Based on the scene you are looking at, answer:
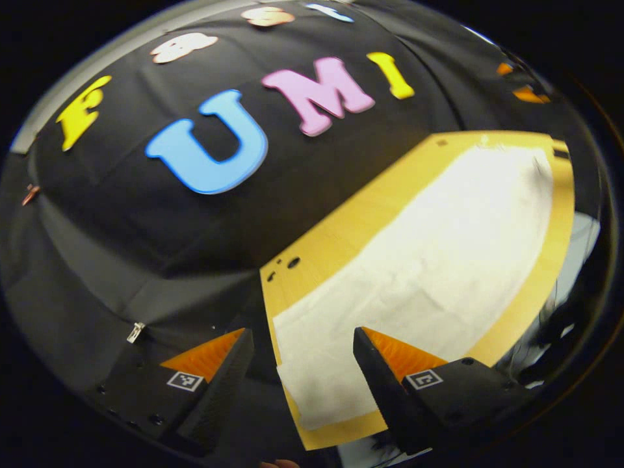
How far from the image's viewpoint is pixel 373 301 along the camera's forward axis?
373 mm

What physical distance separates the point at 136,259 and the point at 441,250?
84.6 cm

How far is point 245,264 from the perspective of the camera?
2.252 ft

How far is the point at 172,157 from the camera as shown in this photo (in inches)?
17.63

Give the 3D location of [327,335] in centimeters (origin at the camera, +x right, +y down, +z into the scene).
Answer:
(3.3, 22.2, 35.9)

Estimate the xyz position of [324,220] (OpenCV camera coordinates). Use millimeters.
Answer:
(50, -62, 808)

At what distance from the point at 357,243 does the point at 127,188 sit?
2.355 feet

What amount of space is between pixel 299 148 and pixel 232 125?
0.720ft

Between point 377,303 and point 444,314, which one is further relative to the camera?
point 377,303

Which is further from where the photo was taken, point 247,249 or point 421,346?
point 247,249

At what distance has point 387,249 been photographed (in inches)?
18.83

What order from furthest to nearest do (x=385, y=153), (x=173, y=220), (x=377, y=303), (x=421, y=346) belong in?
(x=385, y=153), (x=173, y=220), (x=377, y=303), (x=421, y=346)

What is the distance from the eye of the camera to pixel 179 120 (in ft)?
1.357

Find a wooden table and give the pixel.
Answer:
(355, 214)

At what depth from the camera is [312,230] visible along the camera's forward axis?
80.1 centimetres

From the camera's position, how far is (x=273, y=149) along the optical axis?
55.7 centimetres

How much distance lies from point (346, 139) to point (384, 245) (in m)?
0.418

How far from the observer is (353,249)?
0.559 m
